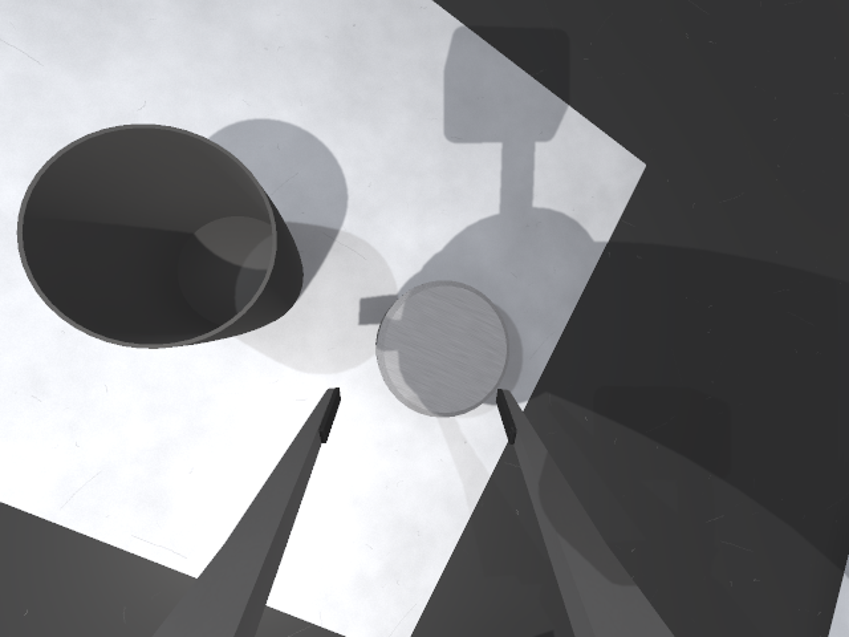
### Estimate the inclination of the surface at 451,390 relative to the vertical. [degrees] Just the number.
90

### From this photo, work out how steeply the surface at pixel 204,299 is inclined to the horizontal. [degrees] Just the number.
0

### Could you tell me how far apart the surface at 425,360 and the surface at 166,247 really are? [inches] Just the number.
6.3

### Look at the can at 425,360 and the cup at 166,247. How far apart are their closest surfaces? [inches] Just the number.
2.1

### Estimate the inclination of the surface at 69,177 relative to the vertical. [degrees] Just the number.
1

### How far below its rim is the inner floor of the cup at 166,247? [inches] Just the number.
3.0

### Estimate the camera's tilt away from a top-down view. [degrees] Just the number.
11

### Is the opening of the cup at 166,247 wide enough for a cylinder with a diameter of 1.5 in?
yes

